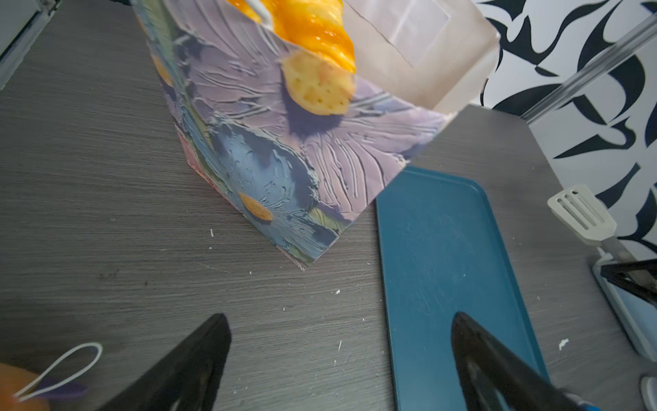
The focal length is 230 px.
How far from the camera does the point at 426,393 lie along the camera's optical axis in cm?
29.5

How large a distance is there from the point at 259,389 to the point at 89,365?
0.155 m

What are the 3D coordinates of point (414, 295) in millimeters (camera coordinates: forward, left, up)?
(346, -119, -137)

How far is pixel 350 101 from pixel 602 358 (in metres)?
0.684

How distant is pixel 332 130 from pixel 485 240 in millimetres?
466

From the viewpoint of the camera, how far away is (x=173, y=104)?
0.176 m

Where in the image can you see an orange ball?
(10, 381)

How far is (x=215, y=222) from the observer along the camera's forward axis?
298mm

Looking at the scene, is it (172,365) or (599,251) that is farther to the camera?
(599,251)

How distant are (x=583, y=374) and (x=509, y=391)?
568 millimetres

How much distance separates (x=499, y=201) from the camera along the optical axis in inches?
20.74

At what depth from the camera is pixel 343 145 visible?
0.109 m

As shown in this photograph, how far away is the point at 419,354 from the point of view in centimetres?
31.2

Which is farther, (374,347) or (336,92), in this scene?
(374,347)

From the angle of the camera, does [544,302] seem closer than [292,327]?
No

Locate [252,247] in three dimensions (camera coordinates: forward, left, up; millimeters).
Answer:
(301, 109, -61)

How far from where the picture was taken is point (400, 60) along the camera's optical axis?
0.654 feet

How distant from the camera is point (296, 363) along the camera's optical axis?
10.44 inches
